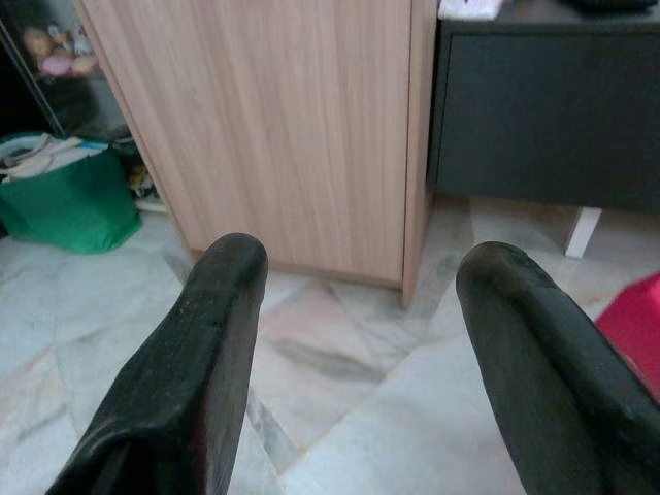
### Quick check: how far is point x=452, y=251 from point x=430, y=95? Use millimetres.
436 mm

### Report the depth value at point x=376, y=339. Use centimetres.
88.6 cm

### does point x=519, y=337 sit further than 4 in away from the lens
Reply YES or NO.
NO

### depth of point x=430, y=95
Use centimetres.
76.0 cm

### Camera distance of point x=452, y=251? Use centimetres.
106.1 cm

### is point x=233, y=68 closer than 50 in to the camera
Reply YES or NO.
YES

